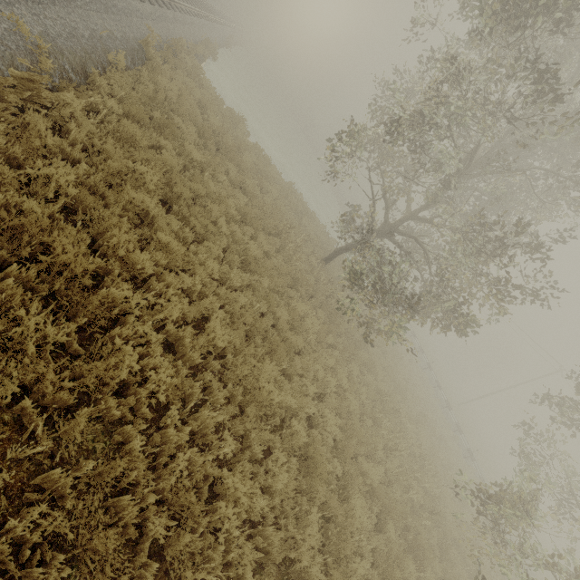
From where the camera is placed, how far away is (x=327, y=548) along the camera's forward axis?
5629mm

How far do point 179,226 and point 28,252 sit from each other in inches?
137

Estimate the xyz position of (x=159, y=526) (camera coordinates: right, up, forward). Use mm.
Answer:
(-1475, -2678, 3289)

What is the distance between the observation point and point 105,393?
360 centimetres

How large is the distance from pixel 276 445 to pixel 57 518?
348 cm

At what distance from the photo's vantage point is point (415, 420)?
1600 cm

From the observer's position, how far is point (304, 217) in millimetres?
17641

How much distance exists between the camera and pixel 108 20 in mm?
8484

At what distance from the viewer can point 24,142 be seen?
4223 mm

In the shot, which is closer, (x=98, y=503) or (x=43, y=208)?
(x=98, y=503)

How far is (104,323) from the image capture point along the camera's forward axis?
4297 mm

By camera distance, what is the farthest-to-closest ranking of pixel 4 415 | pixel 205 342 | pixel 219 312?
pixel 219 312, pixel 205 342, pixel 4 415

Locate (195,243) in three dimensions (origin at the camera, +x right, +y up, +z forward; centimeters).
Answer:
(-230, 113, 704)

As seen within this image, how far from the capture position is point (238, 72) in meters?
33.9

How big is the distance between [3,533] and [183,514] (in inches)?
68.0

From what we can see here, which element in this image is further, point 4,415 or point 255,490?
point 255,490

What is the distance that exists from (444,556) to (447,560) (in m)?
0.11

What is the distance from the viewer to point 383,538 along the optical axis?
7.14 m

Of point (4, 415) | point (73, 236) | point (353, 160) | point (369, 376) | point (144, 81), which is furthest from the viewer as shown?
point (353, 160)

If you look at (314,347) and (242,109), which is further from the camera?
(242,109)
